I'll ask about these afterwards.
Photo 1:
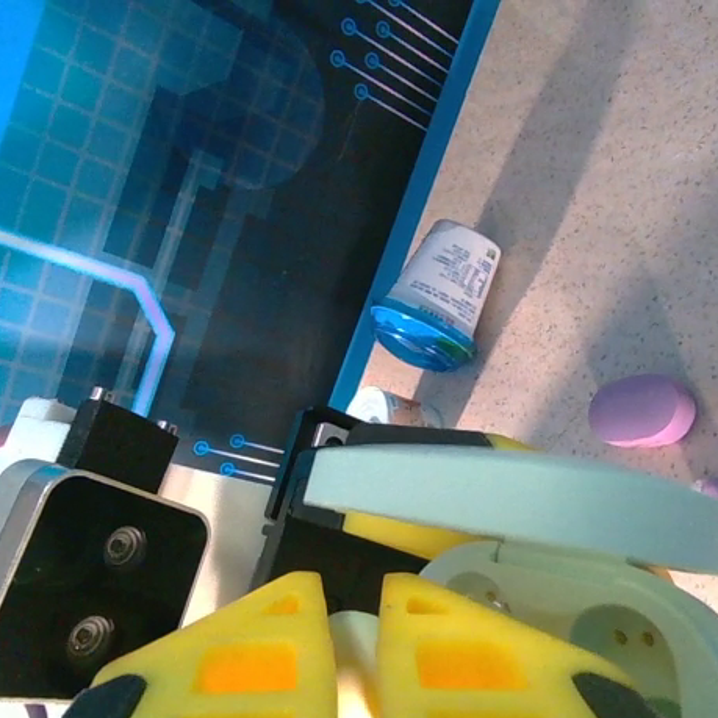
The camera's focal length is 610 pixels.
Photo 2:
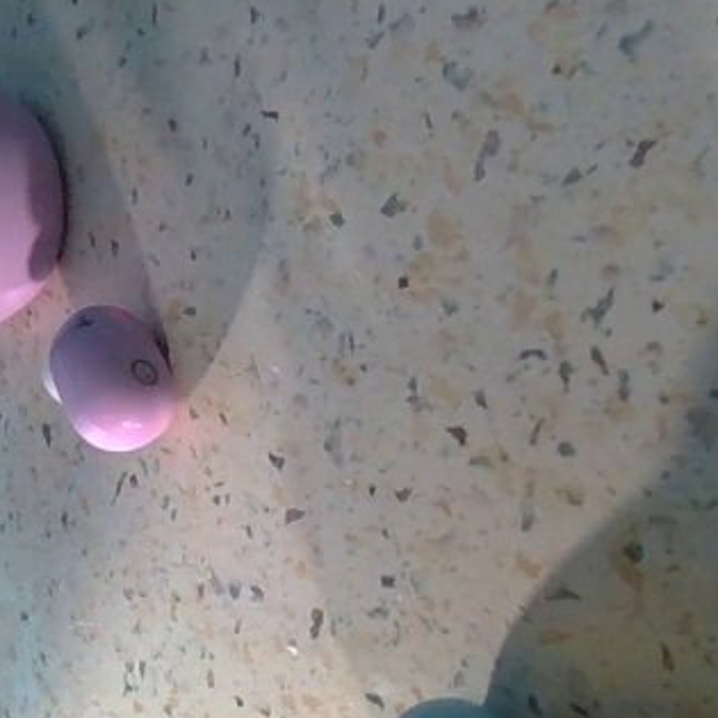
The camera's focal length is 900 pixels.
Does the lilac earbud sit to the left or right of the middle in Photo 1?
right

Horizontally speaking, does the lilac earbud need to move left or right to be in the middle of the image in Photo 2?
right

